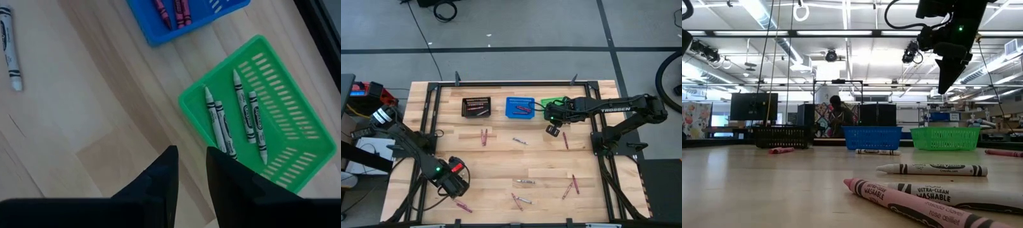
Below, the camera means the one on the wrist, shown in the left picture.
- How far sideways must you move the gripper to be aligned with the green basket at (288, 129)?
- The TCP must translate sideways to align with the green basket at (288, 129), by 13 centimetres right.
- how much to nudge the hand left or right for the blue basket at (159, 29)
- For the fingers to line up with the blue basket at (159, 29), the hand should shift 3 centimetres left.
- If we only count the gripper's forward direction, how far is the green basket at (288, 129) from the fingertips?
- The remaining forward travel before the fingers are even with the green basket at (288, 129) is 14 centimetres.
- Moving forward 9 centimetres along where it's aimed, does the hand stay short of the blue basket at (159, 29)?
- yes
